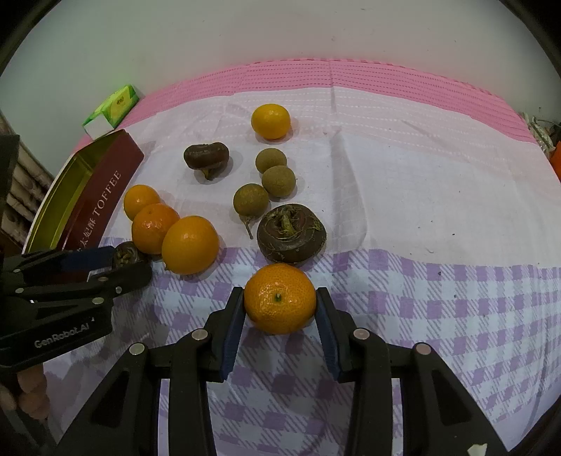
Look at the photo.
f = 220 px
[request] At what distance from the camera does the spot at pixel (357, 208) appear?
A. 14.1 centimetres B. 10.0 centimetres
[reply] A. 14.1 centimetres
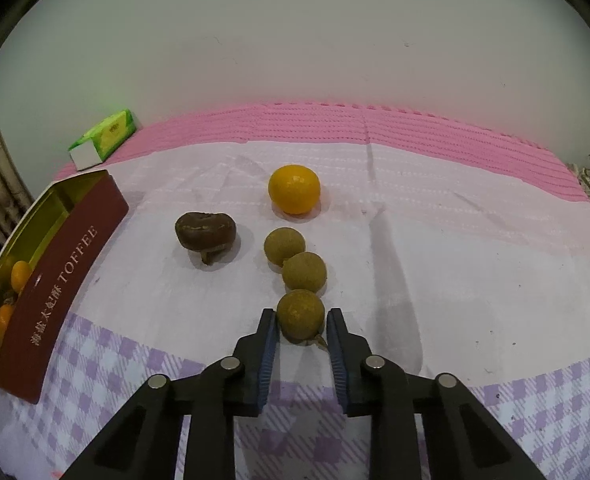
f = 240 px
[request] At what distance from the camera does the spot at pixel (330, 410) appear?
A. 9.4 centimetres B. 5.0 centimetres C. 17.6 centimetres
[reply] A. 9.4 centimetres
